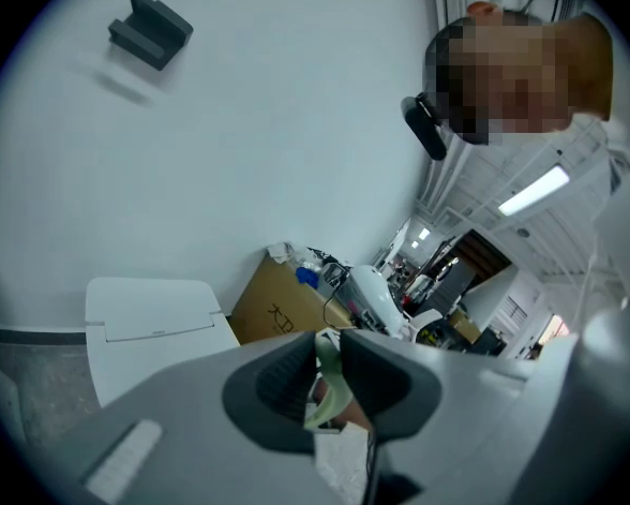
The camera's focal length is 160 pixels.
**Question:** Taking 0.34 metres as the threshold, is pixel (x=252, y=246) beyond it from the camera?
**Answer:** yes

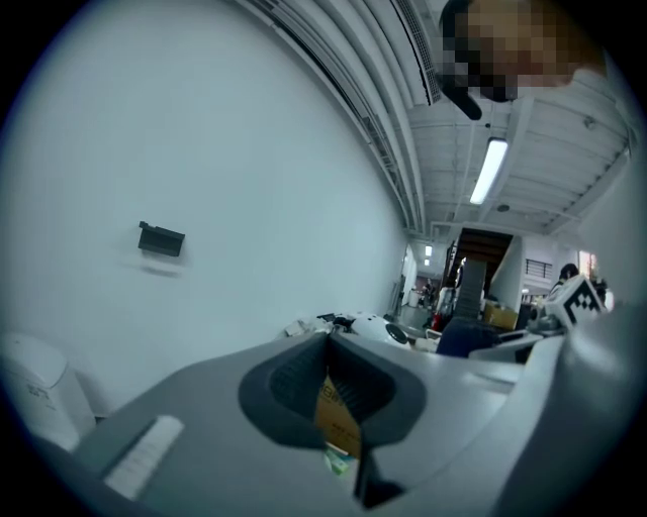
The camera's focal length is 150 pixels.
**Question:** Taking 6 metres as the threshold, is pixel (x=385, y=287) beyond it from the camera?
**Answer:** no

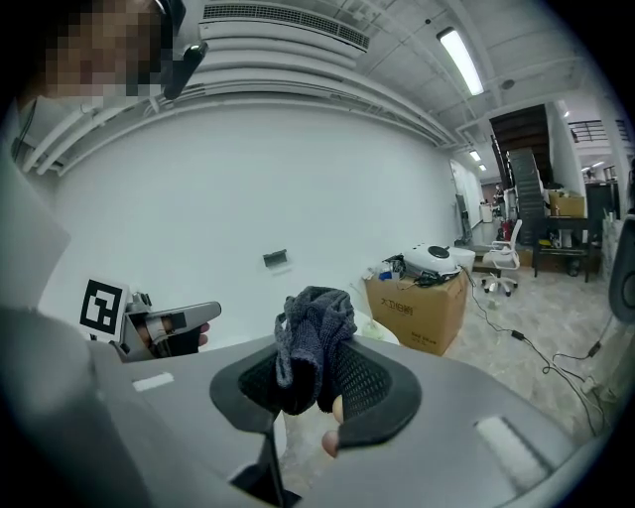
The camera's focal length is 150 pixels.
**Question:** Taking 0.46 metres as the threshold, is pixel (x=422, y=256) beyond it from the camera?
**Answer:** yes

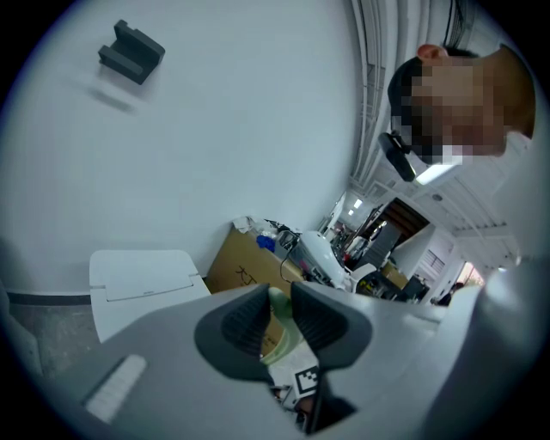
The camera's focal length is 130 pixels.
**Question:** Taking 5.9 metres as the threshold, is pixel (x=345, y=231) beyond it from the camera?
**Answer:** no

